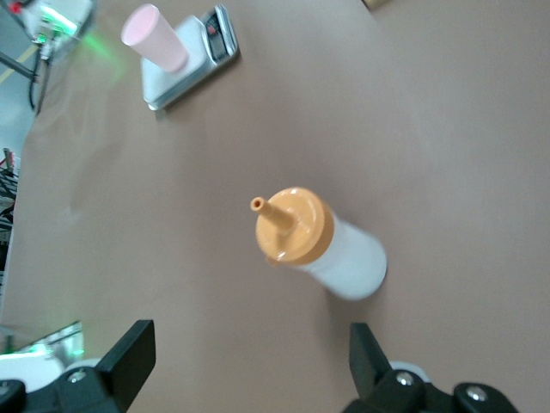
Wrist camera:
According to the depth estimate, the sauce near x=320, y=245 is 22 cm from the camera.
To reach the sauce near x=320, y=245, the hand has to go right.
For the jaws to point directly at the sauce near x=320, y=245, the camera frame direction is up.
